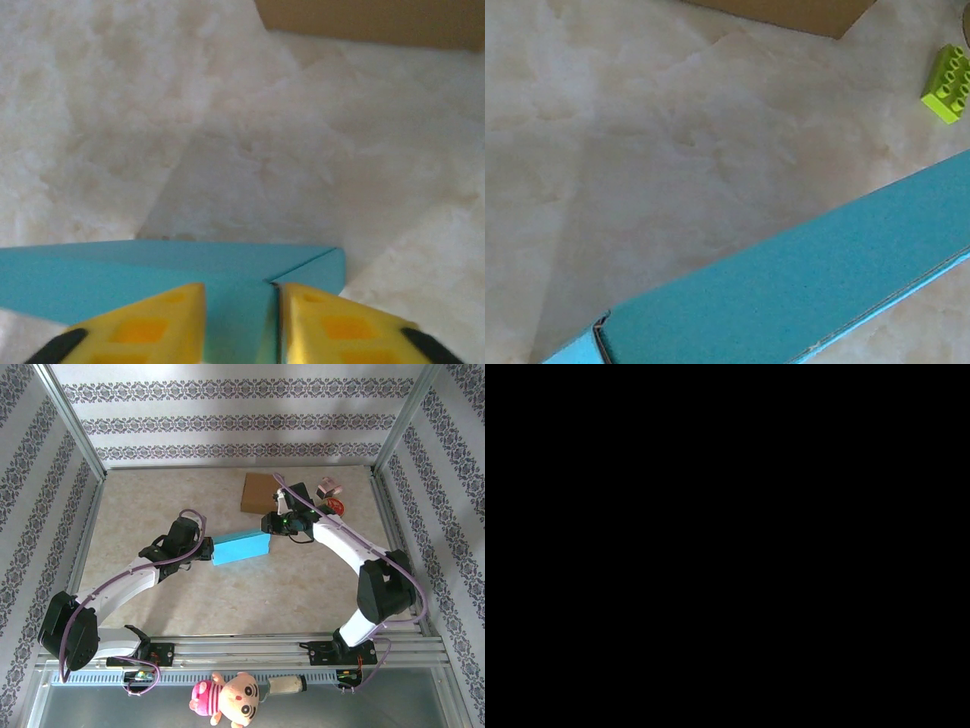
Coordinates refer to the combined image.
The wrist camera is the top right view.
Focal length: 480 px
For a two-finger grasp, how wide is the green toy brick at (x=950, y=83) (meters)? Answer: ~0.034 meters
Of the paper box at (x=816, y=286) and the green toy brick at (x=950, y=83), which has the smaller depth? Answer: the paper box
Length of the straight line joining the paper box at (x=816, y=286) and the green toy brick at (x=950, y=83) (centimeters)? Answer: ~33.0 centimeters
